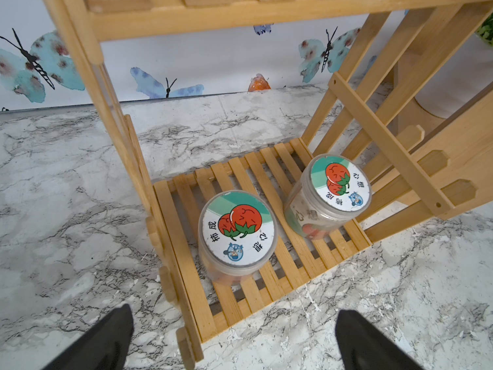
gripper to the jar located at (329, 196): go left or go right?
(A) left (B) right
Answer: B
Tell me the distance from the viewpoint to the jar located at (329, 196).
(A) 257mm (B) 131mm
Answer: A
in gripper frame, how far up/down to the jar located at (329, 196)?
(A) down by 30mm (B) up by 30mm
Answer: A
